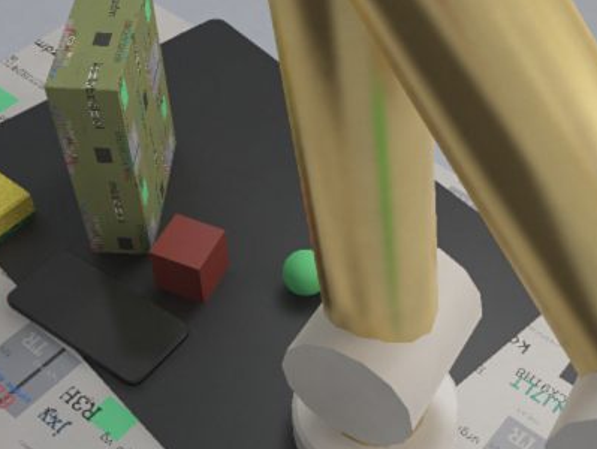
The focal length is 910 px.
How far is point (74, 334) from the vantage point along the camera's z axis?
32.28 inches

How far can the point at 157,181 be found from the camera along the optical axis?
2.971 feet

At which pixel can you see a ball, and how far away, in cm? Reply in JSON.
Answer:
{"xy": [301, 273], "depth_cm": 82.6}

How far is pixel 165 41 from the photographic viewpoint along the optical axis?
3.638 ft

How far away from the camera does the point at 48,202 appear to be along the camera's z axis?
937 mm

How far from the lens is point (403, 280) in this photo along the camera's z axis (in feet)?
1.868

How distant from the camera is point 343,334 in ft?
1.999

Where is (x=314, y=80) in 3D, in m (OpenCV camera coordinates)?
(0.009, -0.073, 0.470)

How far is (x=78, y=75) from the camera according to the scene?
0.752 metres

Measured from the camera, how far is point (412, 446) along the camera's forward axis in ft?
2.331

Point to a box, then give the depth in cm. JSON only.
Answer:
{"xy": [114, 111], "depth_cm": 75.7}

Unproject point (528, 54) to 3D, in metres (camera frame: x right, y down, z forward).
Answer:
(0.093, -0.068, 0.368)

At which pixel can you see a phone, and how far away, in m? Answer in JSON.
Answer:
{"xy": [99, 318], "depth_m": 0.832}

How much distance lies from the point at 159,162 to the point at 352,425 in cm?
36.9
